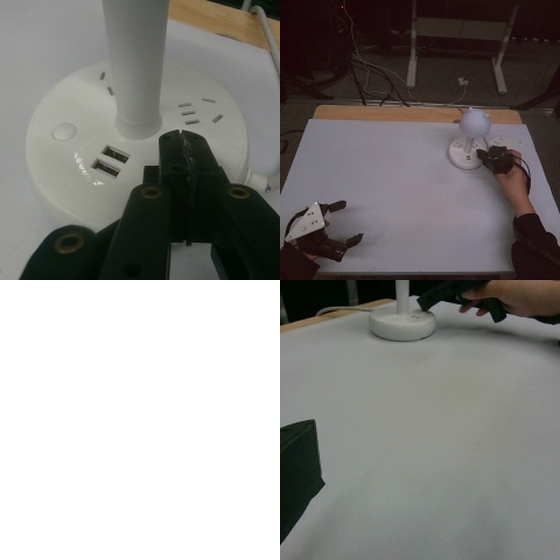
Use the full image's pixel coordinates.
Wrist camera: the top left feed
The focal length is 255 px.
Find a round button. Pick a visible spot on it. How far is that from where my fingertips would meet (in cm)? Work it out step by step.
Where the fingertips would meet: pixel (174, 154), depth ≈ 11.2 cm
Round button: pixel (63, 131), depth ≈ 13.0 cm
Forward = object depth - fingertip depth = 13.0 - 11.2 = 1.8 cm
Right of the fingertips ≈ -5.6 cm
Down from the fingertips ≈ -1.1 cm
Distance = √(forward² + right² + down²) = √(1.8² + (-5.6)² + (-1.1)²) = 6.0 cm
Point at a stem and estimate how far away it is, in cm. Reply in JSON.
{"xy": [134, 64], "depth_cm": 9.6}
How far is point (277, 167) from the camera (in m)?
0.158
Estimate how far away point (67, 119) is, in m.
0.134
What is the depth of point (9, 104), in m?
0.178
